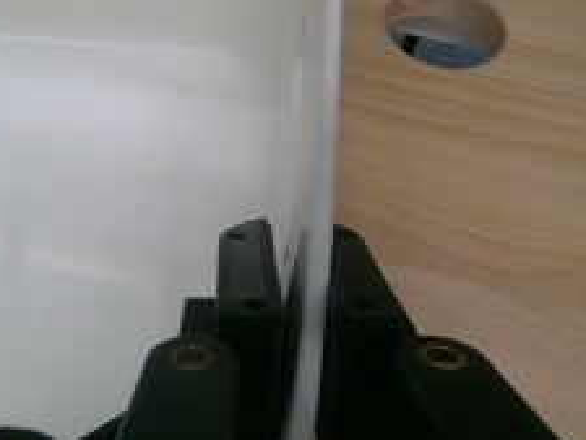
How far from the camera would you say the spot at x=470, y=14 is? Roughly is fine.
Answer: 26 centimeters
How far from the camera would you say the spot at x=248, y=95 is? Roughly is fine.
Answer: 21 centimeters
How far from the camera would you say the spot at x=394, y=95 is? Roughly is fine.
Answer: 22 centimeters
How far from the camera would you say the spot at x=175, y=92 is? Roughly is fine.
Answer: 21 centimeters
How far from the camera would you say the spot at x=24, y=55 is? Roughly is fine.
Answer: 21 centimeters
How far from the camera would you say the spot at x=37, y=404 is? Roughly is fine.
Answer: 15 centimeters
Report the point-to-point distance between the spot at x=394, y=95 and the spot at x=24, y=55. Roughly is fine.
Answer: 14 centimeters
